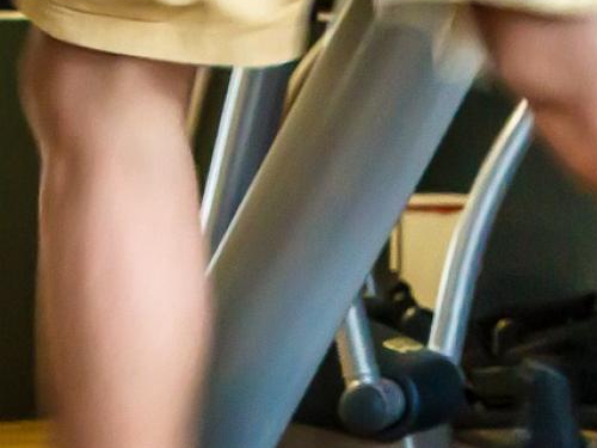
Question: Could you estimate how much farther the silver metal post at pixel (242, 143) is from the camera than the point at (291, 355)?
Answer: Something like 0.34 meters.

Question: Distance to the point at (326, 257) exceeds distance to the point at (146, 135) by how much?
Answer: I'd say 0.35 meters.

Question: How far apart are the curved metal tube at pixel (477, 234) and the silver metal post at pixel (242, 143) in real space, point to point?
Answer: Just about 0.33 meters.

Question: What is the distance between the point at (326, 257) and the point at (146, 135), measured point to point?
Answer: ~0.36 meters

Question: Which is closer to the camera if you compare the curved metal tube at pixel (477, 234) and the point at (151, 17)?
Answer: It looks like the point at (151, 17) is nearer.

